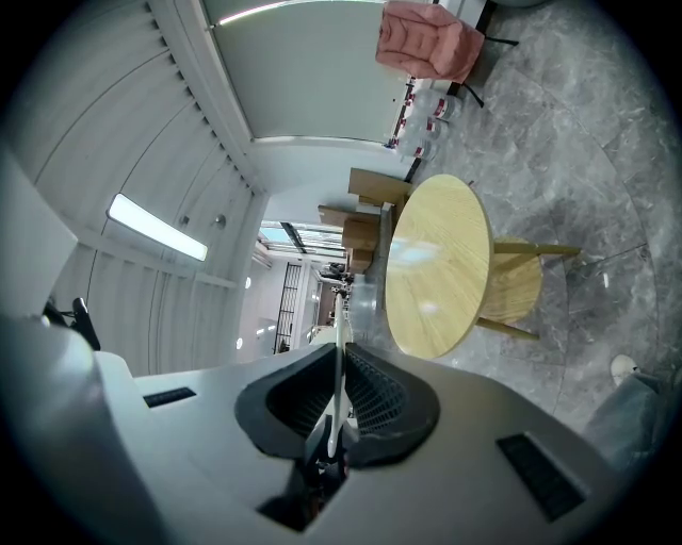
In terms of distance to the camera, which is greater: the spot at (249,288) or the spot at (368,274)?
the spot at (249,288)
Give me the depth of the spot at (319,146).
1.83 m
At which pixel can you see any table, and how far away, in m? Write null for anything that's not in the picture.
(437,267), 0.37 m
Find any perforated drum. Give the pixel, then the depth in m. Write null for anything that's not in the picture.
null
